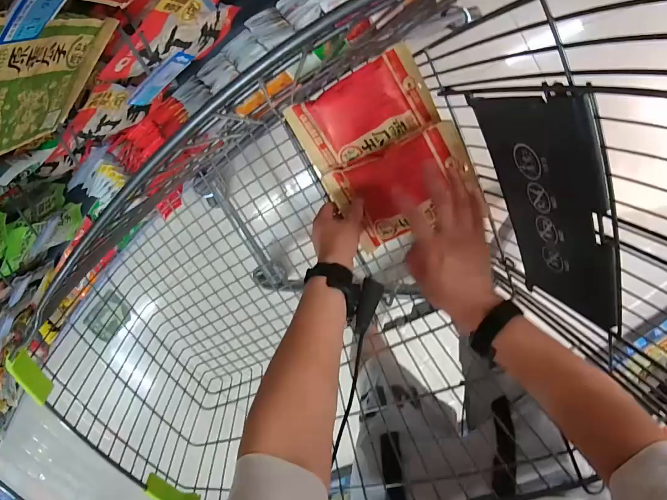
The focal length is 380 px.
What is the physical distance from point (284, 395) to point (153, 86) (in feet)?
1.327

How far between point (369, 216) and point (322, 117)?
0.164m

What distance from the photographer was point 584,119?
9.58 inches

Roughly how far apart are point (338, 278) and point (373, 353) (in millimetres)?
243

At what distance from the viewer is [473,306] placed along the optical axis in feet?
1.215

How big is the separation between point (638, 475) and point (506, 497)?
23.9 cm

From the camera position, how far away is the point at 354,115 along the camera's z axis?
53.2 centimetres

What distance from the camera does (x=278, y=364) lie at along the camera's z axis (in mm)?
369

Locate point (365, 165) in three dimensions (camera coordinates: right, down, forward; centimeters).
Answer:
(4.4, -12.1, 53.1)

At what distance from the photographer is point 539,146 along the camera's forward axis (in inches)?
12.18

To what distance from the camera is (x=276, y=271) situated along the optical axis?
663mm

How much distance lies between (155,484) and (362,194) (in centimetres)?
57.2

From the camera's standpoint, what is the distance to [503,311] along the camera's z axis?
0.376 metres

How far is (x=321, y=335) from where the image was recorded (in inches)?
15.57

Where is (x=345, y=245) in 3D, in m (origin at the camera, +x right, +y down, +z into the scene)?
(0.016, -0.006, 0.497)

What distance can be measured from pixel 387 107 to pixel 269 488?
49.2cm

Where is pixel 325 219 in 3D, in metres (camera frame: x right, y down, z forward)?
(-0.012, -0.043, 0.541)

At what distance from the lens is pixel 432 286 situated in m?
0.403
